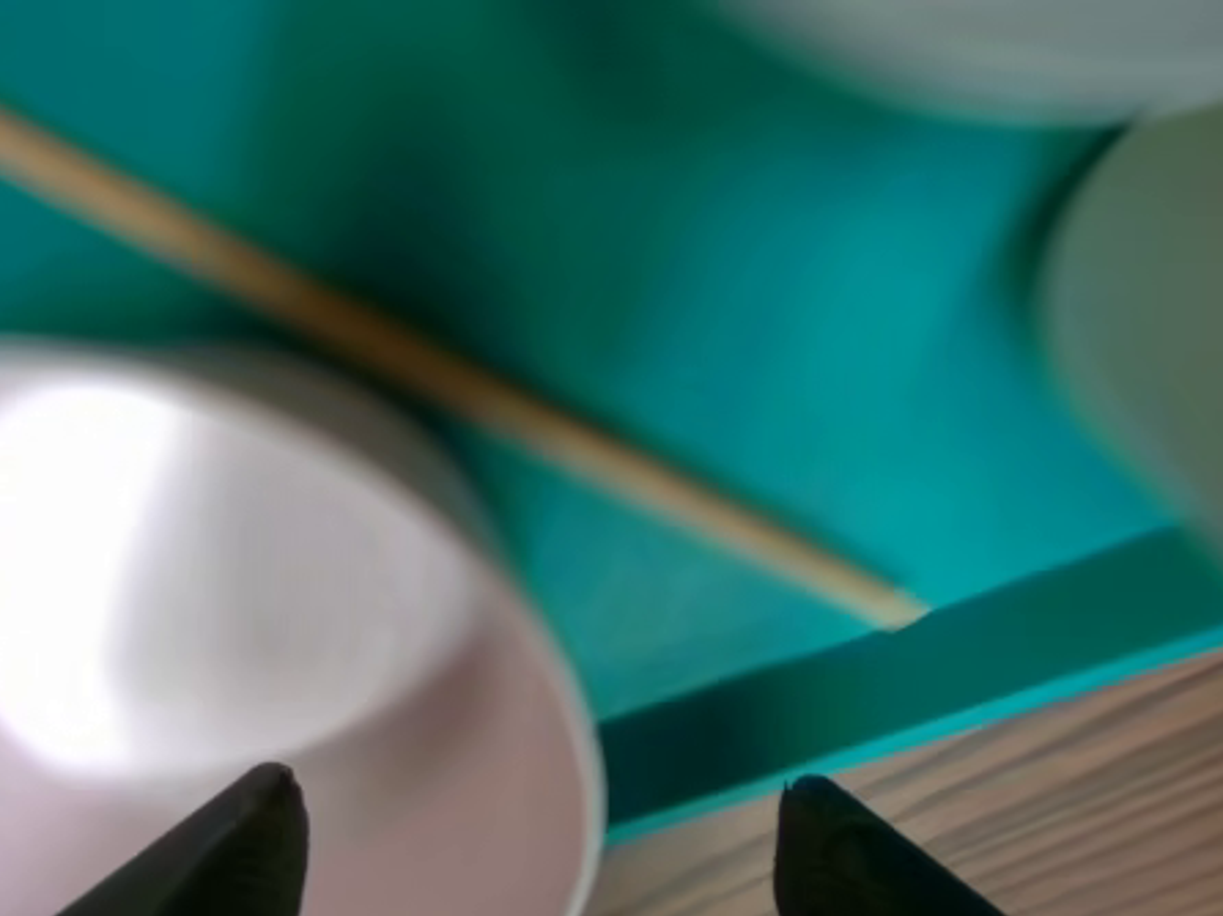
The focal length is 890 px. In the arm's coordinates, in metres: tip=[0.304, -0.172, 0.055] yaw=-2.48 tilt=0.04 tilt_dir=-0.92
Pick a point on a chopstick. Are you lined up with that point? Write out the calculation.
Chopstick: at (464, 385)
Going straight down, the gripper lands at: (541, 554)
Error right in the picture ~ -0.012 m
Error up in the picture ~ 0.031 m
Picture right, in the arm's axes = (cos(yaw), sin(yaw)) = (cos(-2.48), sin(-2.48)) = (-0.789, -0.614)
Picture up, in the arm's axes = (-sin(yaw), cos(yaw)) = (0.614, -0.789)
Move = error right * picture right + error up * picture up = -0.012 * (-0.789, -0.614) + 0.031 * (0.614, -0.789) = (0.029, -0.017) m
Goal = tip + move = (0.304, -0.172) + (0.029, -0.017) = (0.333, -0.189) m
Length of the move = sqrt(0.029**2 + (-0.017)**2) = 0.034 m
Lined up (within 0.02 m)? 0.034 >= 0.02, so no
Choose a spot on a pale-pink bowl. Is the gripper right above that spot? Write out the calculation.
Pale-pink bowl: at (78, 632)
Going straight down, the gripper lands at: (541, 554)
Error right in the picture ~ -0.078 m
Error up in the picture ~ -0.011 m
Picture right, in the arm's axes = (cos(yaw), sin(yaw)) = (cos(-2.48), sin(-2.48)) = (-0.789, -0.614)
Picture up, in the arm's axes = (-sin(yaw), cos(yaw)) = (0.614, -0.789)
Move = error right * picture right + error up * picture up = -0.078 * (-0.789, -0.614) + (-0.011) * (0.614, -0.789) = (0.055, 0.057) m
Goal = tip + move = (0.304, -0.172) + (0.055, 0.057) = (0.359, -0.115) m
Length of the move = sqrt(0.055**2 + 0.057**2) = 0.079 m
Lined up (within 0.02 m)? 0.079 >= 0.02, so no
